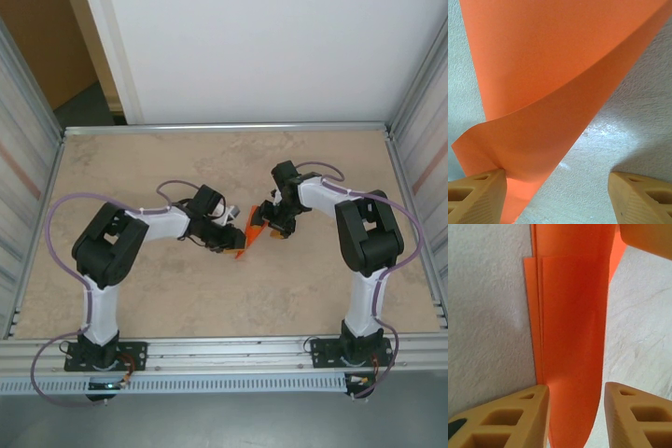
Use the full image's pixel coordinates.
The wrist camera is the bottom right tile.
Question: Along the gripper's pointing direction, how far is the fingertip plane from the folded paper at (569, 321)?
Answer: I'd say 0.012 meters.

